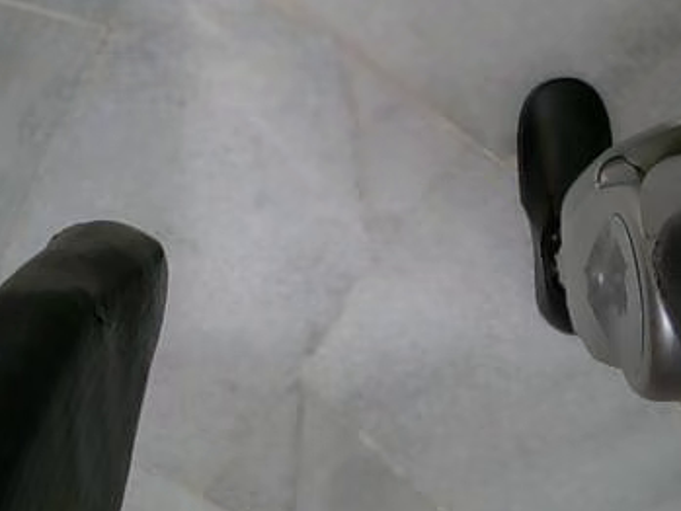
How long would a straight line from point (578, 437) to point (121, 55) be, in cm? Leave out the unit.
47.7

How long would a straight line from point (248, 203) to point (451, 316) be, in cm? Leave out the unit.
18.5

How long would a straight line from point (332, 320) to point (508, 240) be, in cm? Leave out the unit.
15.4

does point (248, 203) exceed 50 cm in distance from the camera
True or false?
true

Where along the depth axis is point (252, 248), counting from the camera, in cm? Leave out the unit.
64.0

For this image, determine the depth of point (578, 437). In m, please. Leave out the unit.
0.653

